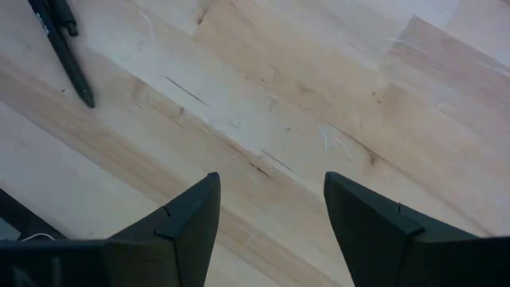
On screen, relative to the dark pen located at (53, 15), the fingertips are lower.
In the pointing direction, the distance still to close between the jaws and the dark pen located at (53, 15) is 5 inches.
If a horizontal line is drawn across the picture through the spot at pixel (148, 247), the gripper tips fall above it.
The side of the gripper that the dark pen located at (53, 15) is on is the left.
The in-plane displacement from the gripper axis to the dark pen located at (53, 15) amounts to 7 inches to the left and 3 inches up.
